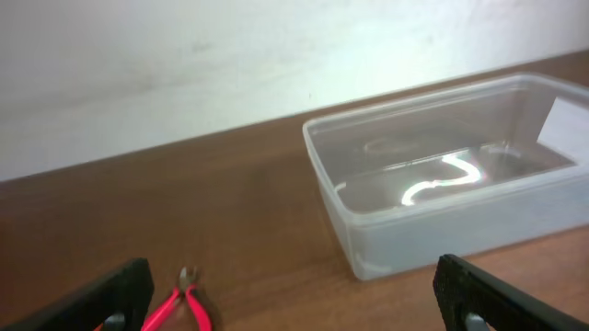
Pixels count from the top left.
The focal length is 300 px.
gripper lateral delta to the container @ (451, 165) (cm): right 22.0
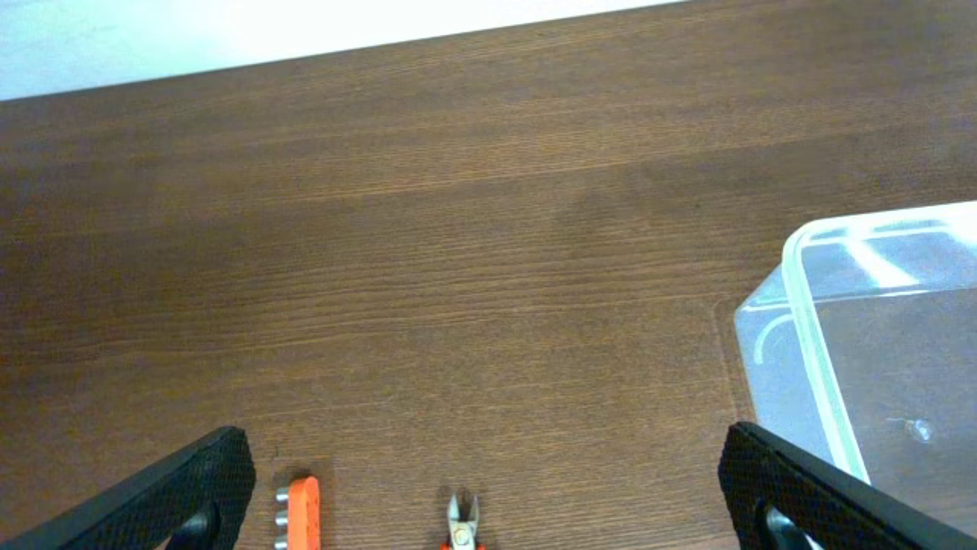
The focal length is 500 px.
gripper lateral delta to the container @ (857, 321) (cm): right 22.3
